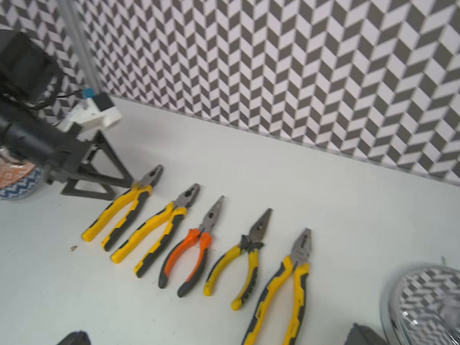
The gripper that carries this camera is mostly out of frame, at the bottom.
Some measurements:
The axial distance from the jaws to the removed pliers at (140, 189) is 13.3in.
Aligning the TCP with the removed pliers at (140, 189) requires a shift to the left.
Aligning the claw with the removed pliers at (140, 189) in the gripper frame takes 4.1in left and 4.6in down.
